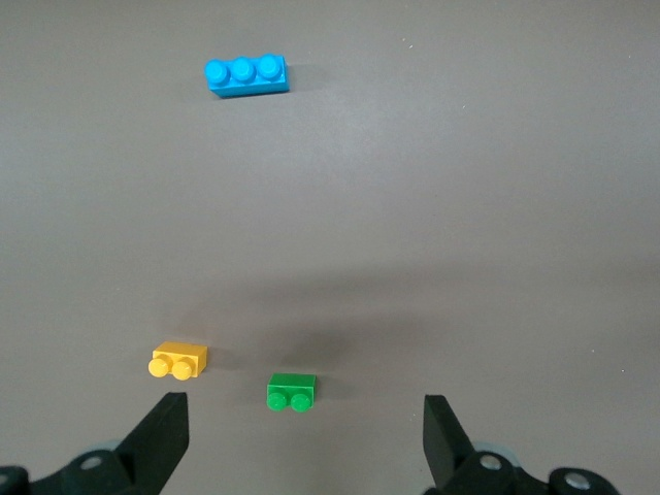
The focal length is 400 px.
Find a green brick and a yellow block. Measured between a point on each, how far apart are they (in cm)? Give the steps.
Green brick: pixel (290, 389), depth ≈ 54.0 cm
Yellow block: pixel (179, 360), depth ≈ 53.3 cm
Difference in the image plane ≈ 15.3 cm
Depth difference = 54.0 − 53.3 = 0.7 cm
Distance = √(difference in the image plane² + depth difference²) = √(15.3² + 0.7²) = 15.3 cm
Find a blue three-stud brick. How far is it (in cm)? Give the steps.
Pixel: (243, 76)
Edges: (207, 79), (286, 72)
Size in the image = √((286 − 207)² + (79 − 72)²) = 79 px
True size ≈ 9.4 cm
Distance = focal length × true size / size in the image = 400 × 9.4 / 79 = 47.6 cm
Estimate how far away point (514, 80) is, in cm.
50.9
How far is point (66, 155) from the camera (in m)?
0.54
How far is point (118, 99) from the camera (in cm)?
52.4
